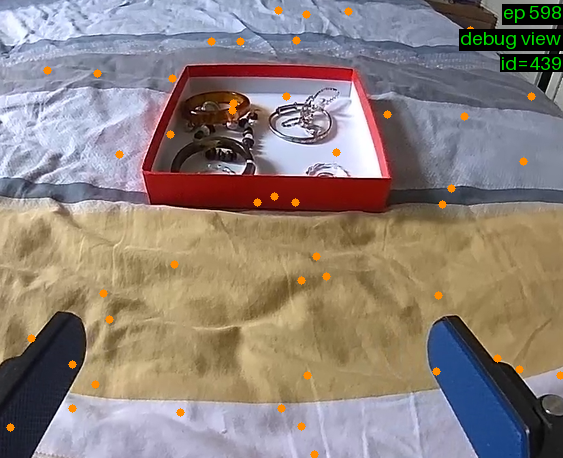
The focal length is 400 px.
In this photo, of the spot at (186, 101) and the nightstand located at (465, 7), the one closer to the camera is the spot at (186, 101).
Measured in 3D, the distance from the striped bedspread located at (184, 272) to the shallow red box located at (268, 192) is 9.3 centimetres.
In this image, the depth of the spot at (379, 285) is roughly 28.4 centimetres.
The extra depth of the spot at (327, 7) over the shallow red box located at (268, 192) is 51.0 centimetres.
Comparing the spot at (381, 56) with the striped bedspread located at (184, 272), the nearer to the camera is the striped bedspread located at (184, 272).
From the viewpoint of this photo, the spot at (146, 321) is 25.2 centimetres away.
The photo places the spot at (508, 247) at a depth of 31.9 centimetres.
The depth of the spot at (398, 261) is 30.2 centimetres.
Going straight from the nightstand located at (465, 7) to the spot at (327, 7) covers 109.1 centimetres.
